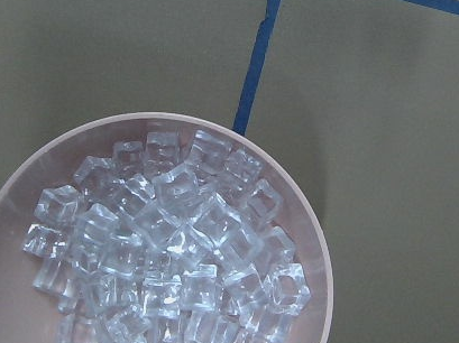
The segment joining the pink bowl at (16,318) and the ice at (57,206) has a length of 7.2 centimetres.
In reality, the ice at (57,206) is 2.5 centimetres wide.
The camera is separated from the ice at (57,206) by 33.3 centimetres.
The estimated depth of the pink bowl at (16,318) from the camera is 32.1 centimetres.
